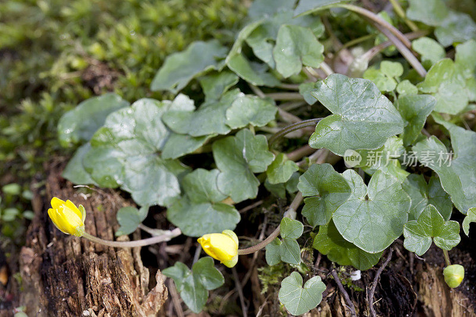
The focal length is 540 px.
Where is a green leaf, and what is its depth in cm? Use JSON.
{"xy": [136, 152], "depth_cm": 24.7}
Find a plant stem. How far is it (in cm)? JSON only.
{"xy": [136, 242], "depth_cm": 22.4}
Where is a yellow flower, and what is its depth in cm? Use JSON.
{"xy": [221, 247], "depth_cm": 19.3}
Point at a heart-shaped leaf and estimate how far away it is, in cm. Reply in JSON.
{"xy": [354, 115], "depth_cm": 20.4}
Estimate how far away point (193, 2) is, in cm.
32.4
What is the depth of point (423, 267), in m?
0.219
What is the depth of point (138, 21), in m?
0.317
